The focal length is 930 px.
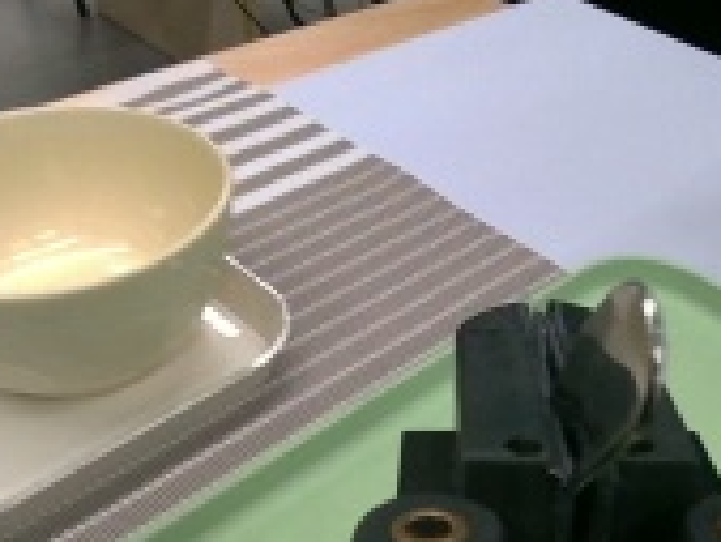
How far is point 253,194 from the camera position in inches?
17.64

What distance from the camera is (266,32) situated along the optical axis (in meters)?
1.882

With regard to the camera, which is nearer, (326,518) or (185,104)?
(326,518)

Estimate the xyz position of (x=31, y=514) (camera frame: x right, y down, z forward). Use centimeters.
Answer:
(-10.0, 7.5, 28.9)

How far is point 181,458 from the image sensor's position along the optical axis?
31.2cm

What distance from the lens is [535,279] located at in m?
0.398

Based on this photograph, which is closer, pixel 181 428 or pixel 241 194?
pixel 181 428

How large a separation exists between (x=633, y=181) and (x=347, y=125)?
15.4cm

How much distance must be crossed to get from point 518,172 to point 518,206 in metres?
0.033

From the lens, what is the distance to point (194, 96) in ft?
1.740

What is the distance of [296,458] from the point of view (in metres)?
0.300

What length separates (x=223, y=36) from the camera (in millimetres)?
1844

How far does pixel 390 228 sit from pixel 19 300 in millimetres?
190

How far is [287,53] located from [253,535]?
404mm

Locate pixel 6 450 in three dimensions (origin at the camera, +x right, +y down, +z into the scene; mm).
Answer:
(-117, 60, 315)

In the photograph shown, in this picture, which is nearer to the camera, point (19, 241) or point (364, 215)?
point (19, 241)

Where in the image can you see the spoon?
(612, 369)

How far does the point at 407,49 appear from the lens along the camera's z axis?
0.586 m
